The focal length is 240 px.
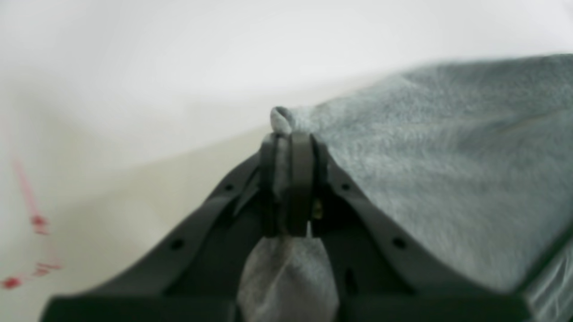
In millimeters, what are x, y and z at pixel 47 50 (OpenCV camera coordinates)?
(-213, -99, 208)

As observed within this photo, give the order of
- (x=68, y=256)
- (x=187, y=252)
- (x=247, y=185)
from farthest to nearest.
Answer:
(x=68, y=256) → (x=247, y=185) → (x=187, y=252)

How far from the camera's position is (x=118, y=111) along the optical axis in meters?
0.206

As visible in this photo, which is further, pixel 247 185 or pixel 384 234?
pixel 247 185

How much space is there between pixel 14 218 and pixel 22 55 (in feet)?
0.467

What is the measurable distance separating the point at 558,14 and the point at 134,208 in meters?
0.405

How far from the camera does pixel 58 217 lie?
20.1 cm

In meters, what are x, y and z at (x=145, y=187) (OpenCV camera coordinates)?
(-0.122, 0.020, 0.202)

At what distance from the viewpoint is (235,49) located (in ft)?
0.681

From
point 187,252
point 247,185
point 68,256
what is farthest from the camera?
point 68,256

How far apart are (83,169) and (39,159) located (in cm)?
4.0

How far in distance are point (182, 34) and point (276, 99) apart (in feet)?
0.328

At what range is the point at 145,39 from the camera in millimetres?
209

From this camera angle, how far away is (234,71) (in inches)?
8.13

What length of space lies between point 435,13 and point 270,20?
0.471 feet

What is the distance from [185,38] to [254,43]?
0.197 feet

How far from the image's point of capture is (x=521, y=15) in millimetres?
208

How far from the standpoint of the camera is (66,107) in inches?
8.09

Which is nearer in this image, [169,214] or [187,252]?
[187,252]

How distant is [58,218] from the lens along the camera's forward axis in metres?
0.201

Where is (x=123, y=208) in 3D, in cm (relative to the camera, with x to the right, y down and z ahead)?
(-13.9, 3.7, 20.1)

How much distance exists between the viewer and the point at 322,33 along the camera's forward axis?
20.9cm

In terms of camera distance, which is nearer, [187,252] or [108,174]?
[187,252]
